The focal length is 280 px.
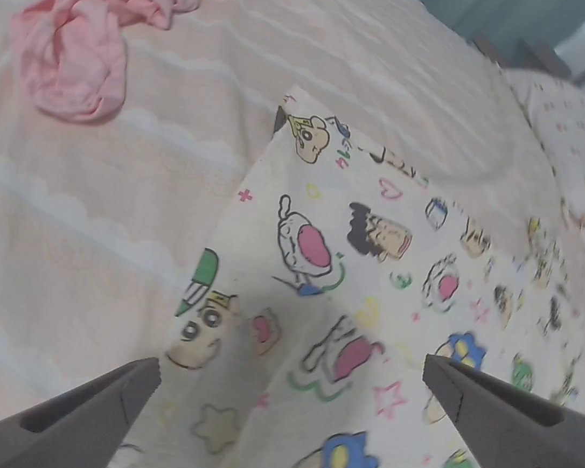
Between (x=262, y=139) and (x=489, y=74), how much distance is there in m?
0.952

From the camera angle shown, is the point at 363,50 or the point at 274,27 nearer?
the point at 274,27

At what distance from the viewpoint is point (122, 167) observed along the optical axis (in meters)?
0.149

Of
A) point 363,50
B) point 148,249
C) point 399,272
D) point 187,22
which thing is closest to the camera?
point 148,249

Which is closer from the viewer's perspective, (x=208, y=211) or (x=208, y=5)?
(x=208, y=211)

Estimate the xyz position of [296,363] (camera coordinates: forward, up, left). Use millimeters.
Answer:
(142, -69, -2)

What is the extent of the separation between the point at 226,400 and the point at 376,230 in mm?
145

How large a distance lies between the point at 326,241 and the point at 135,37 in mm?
241

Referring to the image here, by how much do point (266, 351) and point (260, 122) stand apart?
157 mm

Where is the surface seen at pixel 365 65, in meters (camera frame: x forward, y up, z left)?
(0.312, 0.211, -0.093)

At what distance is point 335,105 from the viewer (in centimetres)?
25.3

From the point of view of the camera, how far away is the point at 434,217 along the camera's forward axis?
0.233 meters

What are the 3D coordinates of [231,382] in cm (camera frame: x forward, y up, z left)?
(12.4, -7.2, 2.9)

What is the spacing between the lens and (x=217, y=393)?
11.9cm

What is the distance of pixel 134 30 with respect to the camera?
19.6 cm

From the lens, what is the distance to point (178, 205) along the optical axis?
153mm

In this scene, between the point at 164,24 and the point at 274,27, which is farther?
the point at 274,27

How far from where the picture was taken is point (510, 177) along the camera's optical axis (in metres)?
0.391

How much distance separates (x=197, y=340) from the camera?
0.128 m

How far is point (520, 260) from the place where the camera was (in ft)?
0.906

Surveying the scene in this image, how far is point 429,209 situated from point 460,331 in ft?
0.359

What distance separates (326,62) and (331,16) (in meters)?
0.119

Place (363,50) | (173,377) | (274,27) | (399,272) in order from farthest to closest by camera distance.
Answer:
(363,50)
(274,27)
(399,272)
(173,377)
